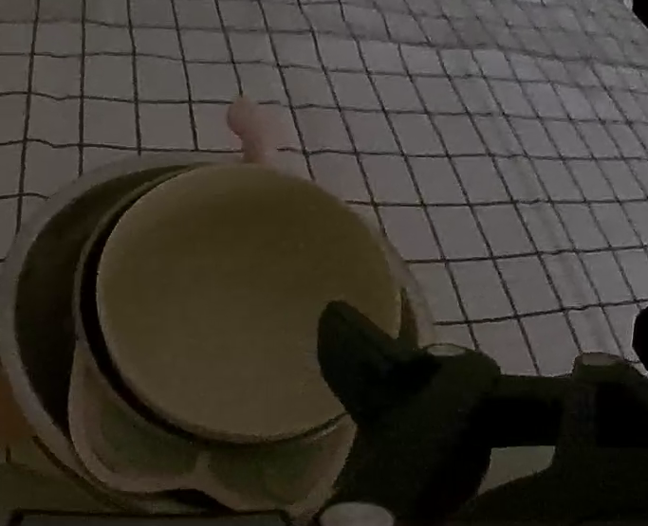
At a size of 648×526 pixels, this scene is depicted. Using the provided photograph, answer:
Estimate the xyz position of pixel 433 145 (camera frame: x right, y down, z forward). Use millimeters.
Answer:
(85, -86, 534)

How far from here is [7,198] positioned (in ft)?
1.290

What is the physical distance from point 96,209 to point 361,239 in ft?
0.398

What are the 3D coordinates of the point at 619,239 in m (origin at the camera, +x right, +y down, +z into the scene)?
(0.235, -0.010, 0.528)

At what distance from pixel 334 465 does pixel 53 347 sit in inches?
4.60

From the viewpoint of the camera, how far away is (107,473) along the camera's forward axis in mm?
233

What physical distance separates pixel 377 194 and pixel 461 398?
39.5 centimetres

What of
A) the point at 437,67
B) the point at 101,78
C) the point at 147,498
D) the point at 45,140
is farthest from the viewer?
the point at 437,67

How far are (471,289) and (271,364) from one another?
0.234 m

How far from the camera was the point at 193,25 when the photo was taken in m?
0.546

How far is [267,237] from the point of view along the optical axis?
0.274 m

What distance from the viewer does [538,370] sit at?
1.415 ft

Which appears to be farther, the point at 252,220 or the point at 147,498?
the point at 252,220

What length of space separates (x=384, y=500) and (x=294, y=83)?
19.19 inches

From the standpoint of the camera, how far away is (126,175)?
0.318m

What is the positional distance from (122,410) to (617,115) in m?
0.566

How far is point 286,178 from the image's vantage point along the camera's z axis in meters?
0.285

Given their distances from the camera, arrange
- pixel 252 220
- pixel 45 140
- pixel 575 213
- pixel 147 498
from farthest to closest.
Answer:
pixel 575 213 > pixel 45 140 > pixel 252 220 > pixel 147 498

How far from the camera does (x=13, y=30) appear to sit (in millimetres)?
483

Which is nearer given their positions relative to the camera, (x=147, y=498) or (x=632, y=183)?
(x=147, y=498)

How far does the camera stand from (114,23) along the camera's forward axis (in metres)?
0.519

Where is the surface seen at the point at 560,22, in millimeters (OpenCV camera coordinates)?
(271, -249, 723)

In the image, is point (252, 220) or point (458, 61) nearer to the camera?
point (252, 220)
